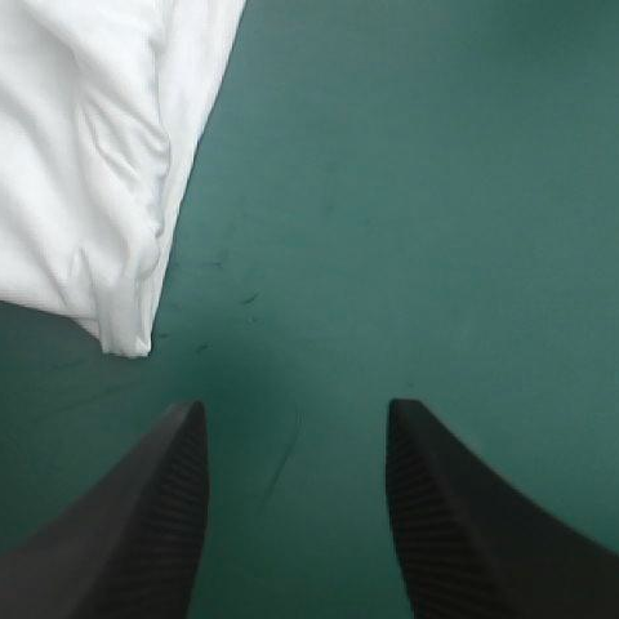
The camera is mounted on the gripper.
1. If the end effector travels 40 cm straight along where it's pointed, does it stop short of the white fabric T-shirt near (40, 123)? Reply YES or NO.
NO
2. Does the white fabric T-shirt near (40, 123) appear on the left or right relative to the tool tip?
Left, as far as I can tell.
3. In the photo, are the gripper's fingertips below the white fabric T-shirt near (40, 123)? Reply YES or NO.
YES.
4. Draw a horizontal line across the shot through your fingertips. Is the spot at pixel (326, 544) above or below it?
The spot at pixel (326, 544) appears below the fingertips in the shot.
